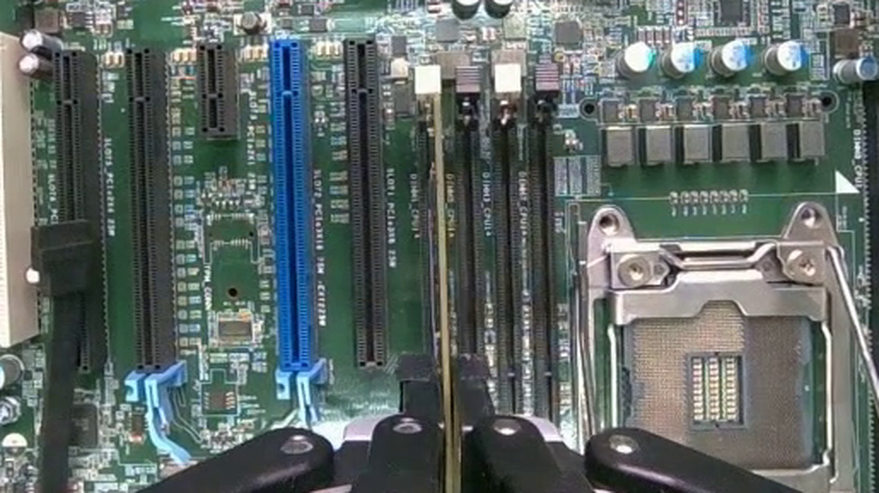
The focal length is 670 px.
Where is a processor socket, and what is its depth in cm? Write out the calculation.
Location: (716, 374)
Opposite edges: (589, 360), (853, 356)
Apparent size = sqrt((853 - 589)**2 + (360 - 356)**2) = 264 px
True size ~ 7.4 cm
Distance from the camera = focal length * true size / apparent size = 670 * 7.4 / 264 = 18.8 cm
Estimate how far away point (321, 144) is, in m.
0.192
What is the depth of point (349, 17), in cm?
19.2
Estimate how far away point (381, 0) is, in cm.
19.2
